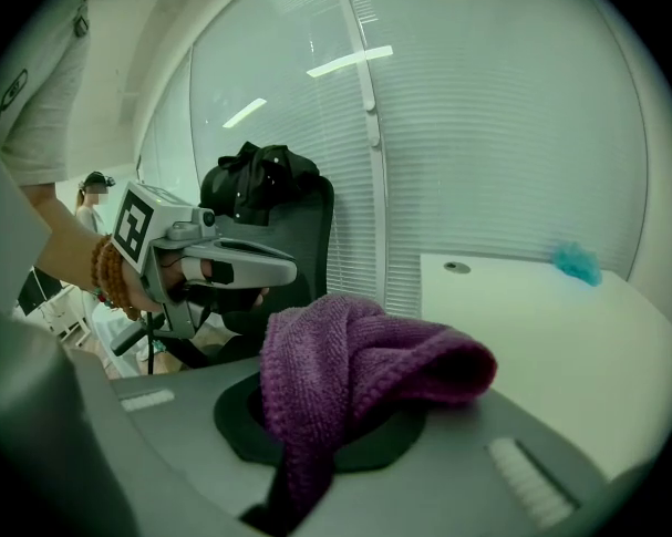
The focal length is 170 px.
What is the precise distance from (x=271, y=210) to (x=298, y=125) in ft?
1.092

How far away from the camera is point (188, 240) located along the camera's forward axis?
141 mm

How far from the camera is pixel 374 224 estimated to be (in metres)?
0.539

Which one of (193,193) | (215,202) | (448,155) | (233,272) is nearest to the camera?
(233,272)

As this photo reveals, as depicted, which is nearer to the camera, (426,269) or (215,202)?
(426,269)

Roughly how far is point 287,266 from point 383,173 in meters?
0.442

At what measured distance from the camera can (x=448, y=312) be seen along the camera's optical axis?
249mm

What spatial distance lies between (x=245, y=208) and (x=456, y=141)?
2.120 ft

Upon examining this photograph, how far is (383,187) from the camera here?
457mm

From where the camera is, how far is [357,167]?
477 mm

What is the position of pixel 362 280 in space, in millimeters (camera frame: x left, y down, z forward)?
(-104, 48, 651)

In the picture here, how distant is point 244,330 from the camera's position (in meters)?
0.620

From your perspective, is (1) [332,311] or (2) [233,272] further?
(2) [233,272]

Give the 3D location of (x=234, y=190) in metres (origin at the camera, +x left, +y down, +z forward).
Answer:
(0.325, -0.247, 0.449)

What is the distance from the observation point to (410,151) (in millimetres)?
394

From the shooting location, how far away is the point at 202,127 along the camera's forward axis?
641mm

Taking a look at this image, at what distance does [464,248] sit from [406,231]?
186 mm

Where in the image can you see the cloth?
(352,357)
